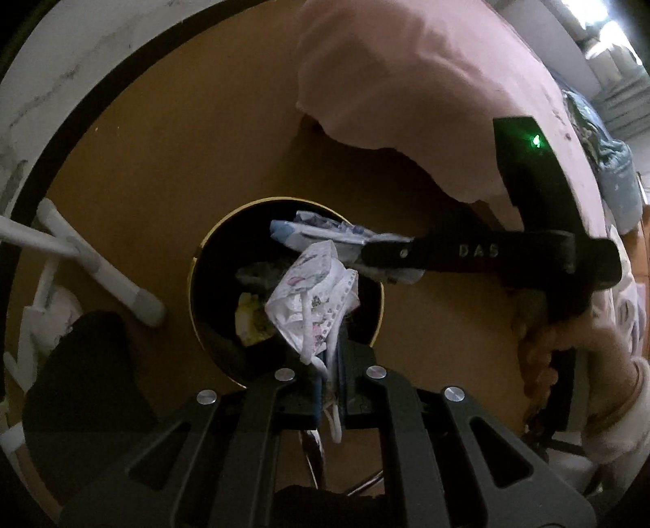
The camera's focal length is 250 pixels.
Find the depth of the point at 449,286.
It's about 56.4 centimeters away.

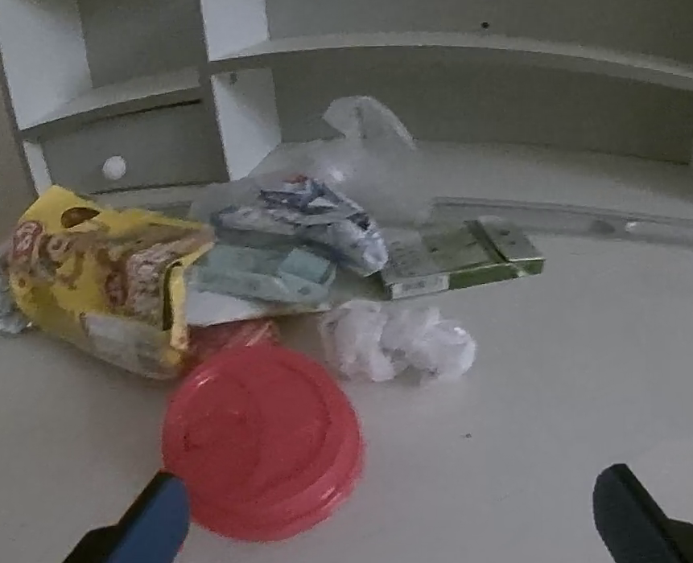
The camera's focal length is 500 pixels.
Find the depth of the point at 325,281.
It's about 25.1 centimeters away.

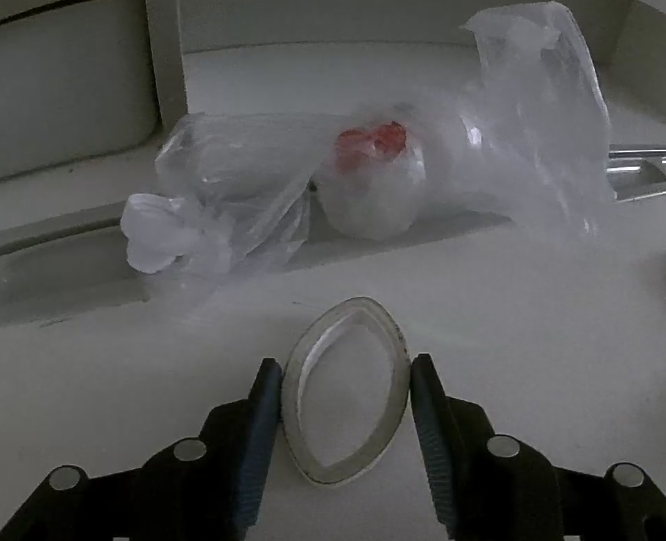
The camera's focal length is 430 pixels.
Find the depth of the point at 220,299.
It's about 14.9 centimeters away.

